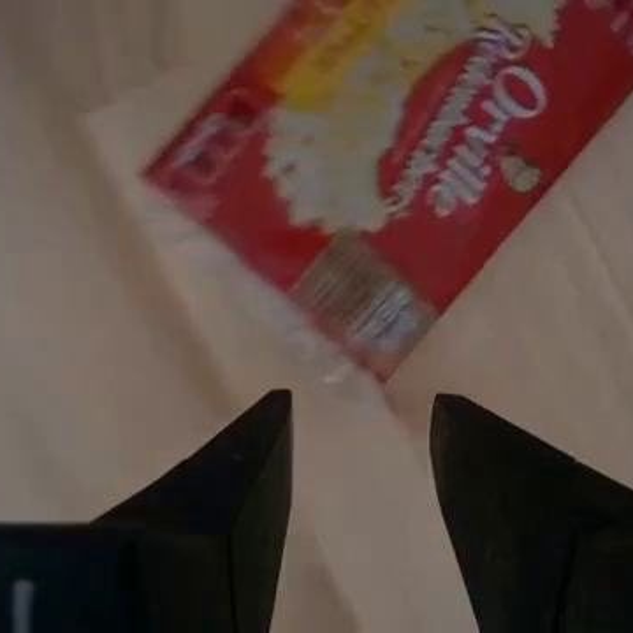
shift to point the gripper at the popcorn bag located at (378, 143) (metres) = right by 0.01 and up by 0.05
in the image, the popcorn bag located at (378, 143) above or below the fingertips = above
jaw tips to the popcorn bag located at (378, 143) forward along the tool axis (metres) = 0.09
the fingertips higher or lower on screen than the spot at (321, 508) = higher
